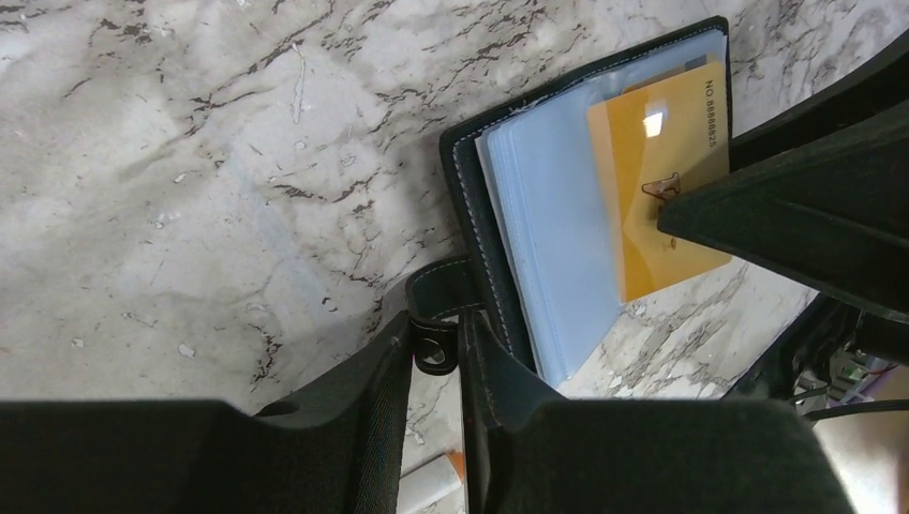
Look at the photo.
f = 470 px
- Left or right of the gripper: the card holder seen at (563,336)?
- right
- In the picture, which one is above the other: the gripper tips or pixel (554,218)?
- pixel (554,218)
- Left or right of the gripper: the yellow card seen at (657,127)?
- right
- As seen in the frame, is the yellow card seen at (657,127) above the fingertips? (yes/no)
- yes
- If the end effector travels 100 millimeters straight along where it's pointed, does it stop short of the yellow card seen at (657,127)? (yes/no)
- no
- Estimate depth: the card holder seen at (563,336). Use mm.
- 185 millimeters
